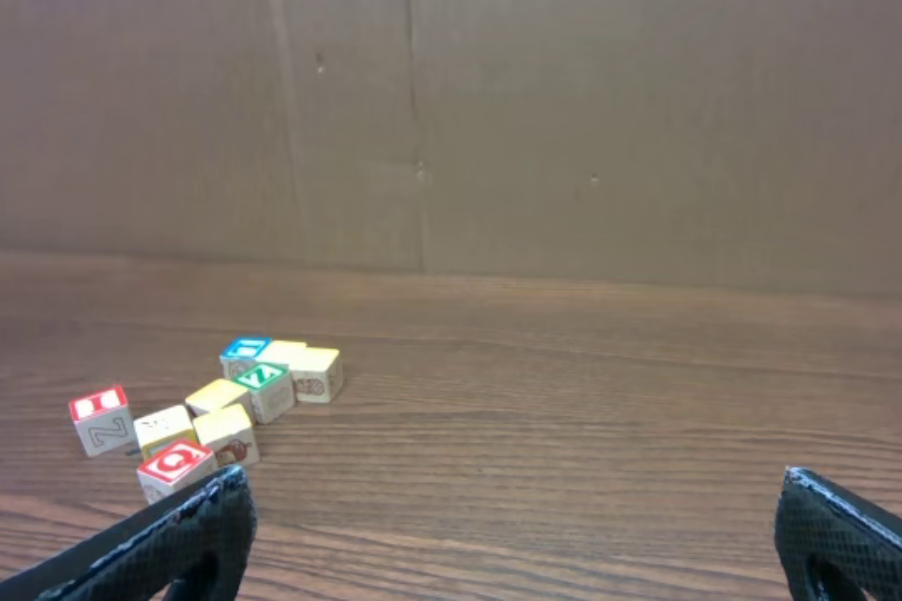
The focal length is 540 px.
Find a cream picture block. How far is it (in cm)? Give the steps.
Pixel: (318, 364)
Edges: (316, 348), (316, 401)
Size in pixels = 401 − 348 = 53 px
True size ≈ 4.1 cm
Distance = focal length × true size ÷ size in pixels = 540 × 4.1 ÷ 53 = 41.8 cm
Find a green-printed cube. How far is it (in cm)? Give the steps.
Pixel: (269, 383)
Edges: (256, 365), (281, 412)
Size in pixels = √((281 − 256)² + (412 − 365)²) = 53 px
True size ≈ 4.0 cm
Distance = focal length × true size ÷ size in pixels = 540 × 4.0 ÷ 53 = 40.8 cm
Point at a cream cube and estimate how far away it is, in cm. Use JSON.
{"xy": [224, 426], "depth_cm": 34.7}
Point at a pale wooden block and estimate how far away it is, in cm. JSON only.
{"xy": [184, 461], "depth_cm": 31.7}
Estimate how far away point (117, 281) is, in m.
0.620
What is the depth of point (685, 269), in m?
0.619
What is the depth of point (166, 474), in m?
0.308
